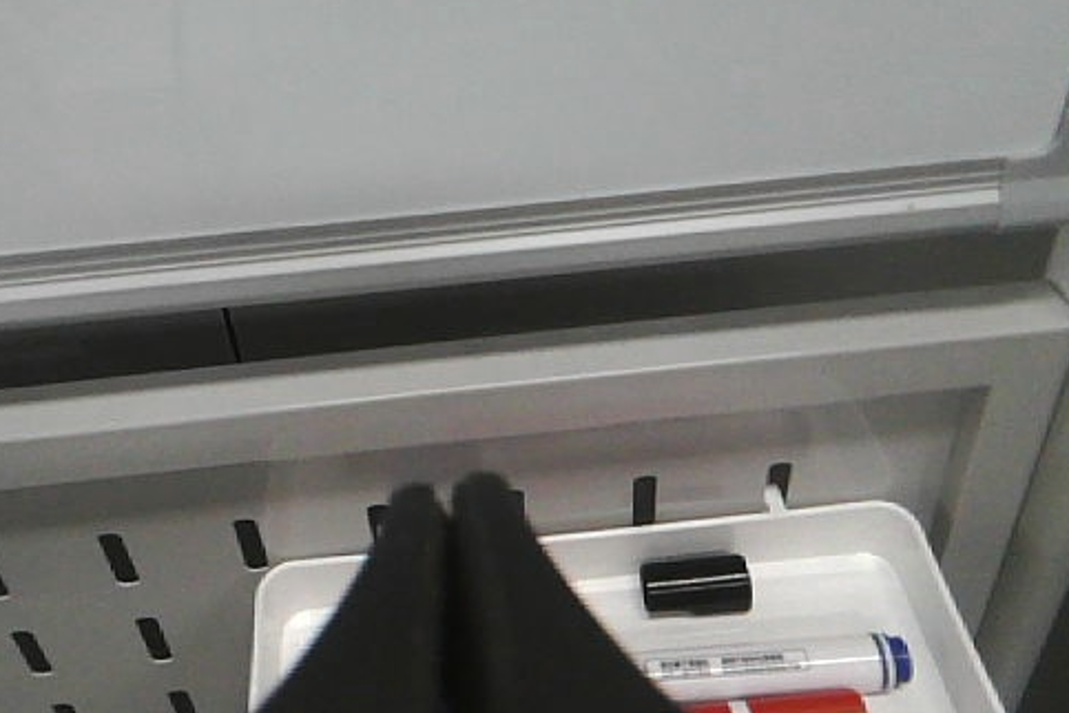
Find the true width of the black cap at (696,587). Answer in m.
Approximately 0.02 metres.
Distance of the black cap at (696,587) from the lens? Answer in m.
Approximately 0.33 metres.
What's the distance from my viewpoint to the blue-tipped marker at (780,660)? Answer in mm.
Approximately 308 millimetres.
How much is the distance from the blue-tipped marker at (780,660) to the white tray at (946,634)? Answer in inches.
Approximately 2 inches.
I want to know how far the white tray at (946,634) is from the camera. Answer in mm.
Approximately 302 millimetres.
